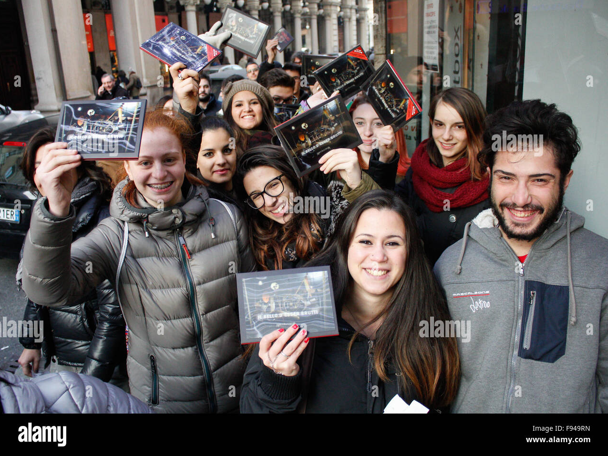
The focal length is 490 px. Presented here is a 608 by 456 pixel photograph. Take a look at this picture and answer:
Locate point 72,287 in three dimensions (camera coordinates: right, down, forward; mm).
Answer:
(-982, 252, 2069)

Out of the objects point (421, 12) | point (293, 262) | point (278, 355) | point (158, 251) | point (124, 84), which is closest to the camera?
point (278, 355)

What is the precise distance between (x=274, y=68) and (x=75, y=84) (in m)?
12.2

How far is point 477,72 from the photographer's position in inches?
240

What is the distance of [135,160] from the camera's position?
229cm

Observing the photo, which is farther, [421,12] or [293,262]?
[421,12]

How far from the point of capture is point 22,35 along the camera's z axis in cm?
1793

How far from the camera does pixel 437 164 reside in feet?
11.5

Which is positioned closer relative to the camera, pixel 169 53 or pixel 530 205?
pixel 530 205

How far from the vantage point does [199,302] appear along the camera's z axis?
236cm

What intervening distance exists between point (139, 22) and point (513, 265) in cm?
2209

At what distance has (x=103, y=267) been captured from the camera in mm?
2264

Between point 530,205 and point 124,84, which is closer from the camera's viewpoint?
point 530,205

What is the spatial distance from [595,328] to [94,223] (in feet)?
9.00

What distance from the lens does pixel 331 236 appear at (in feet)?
8.76

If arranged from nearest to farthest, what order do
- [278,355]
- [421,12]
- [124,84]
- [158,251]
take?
[278,355] < [158,251] < [421,12] < [124,84]

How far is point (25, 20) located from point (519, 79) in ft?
50.3

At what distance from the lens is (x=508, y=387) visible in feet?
6.90

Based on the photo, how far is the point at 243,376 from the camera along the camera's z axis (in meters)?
2.40

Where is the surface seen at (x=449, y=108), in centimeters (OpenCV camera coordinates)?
(101, -83, 338)

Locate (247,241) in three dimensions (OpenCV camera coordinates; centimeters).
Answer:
(-31, 7, 265)

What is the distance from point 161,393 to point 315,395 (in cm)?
83

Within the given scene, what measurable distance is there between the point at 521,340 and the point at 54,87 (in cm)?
1656
